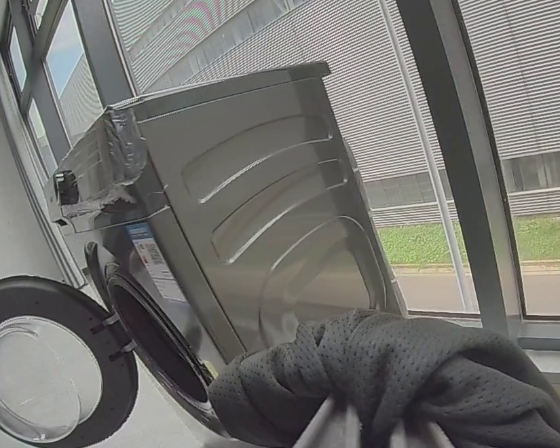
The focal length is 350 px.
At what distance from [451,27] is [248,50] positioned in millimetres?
660

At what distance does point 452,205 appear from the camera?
0.799 meters

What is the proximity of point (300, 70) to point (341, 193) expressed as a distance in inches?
8.80

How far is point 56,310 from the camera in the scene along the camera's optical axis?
0.753 m

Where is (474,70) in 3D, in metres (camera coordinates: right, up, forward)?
(0.399, 0.329, 0.627)

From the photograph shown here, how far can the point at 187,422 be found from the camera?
93.7 centimetres

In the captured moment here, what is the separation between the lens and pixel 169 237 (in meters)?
0.402

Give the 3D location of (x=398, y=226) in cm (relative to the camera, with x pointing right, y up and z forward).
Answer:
(32.6, -0.9, 93.7)

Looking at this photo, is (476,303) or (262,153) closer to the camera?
(262,153)

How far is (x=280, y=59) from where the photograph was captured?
97.3 centimetres

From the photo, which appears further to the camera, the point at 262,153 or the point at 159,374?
the point at 159,374

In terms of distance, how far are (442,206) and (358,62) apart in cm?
42.1

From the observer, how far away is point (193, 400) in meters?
0.719

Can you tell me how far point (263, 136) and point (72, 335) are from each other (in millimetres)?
656

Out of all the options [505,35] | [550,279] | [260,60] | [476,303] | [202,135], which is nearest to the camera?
[202,135]

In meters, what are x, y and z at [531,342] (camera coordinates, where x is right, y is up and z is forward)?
(0.640, -0.327, 0.747)

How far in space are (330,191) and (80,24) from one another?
1661 millimetres

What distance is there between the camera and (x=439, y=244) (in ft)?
2.868

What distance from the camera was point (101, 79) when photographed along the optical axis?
1.567 metres

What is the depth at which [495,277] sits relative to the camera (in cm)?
67.0

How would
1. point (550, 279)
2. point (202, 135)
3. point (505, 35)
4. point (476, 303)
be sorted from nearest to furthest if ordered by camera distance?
point (202, 135), point (505, 35), point (550, 279), point (476, 303)

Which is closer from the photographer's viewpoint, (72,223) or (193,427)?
(72,223)

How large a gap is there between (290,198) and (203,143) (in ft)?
0.519
